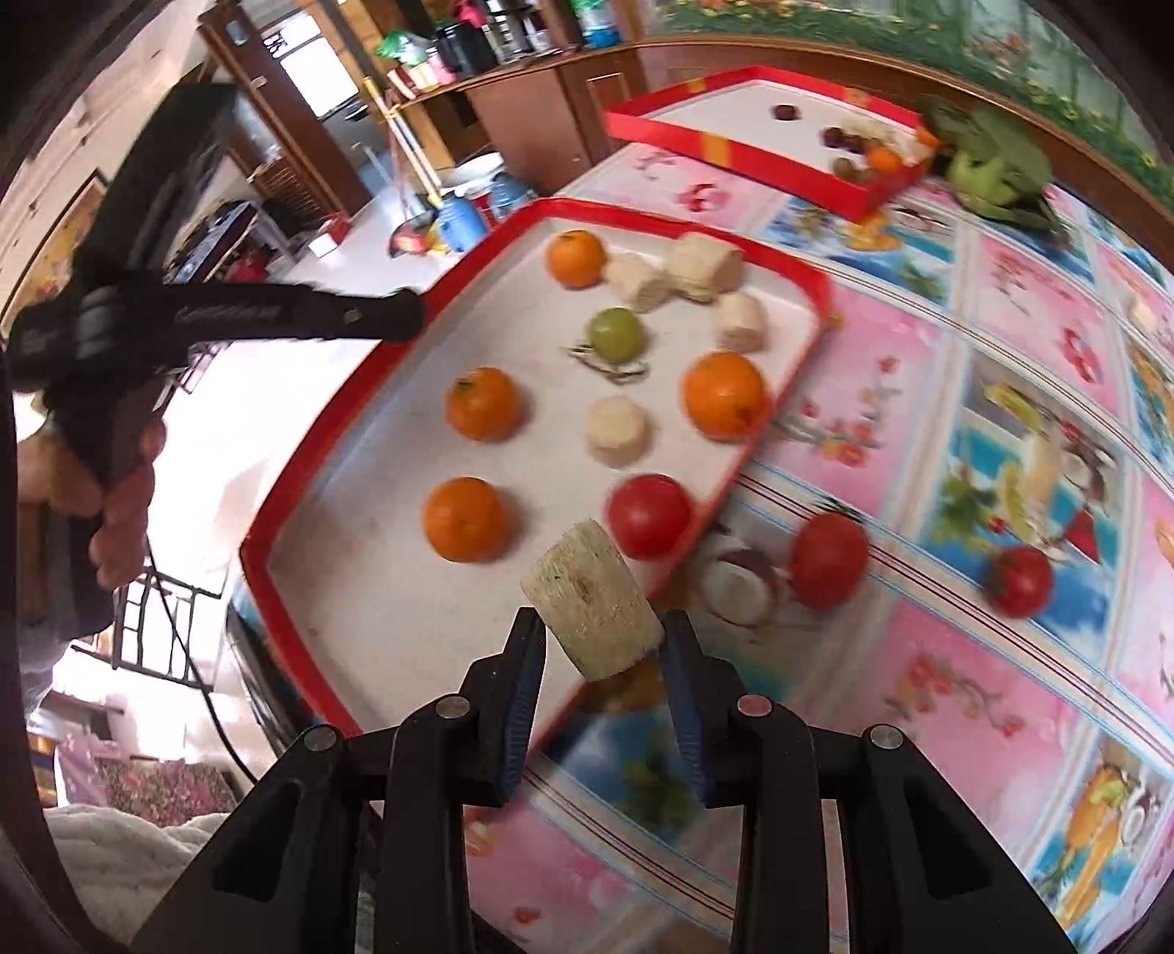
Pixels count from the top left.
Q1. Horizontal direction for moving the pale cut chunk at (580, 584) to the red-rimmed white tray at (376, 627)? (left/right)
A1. left

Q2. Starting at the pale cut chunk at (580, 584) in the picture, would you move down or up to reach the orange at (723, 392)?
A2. up

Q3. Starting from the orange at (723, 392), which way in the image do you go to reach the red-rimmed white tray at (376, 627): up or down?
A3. down

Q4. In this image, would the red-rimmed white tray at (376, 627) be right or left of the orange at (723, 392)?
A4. left

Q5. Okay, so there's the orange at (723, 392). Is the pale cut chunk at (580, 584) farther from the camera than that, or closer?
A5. closer

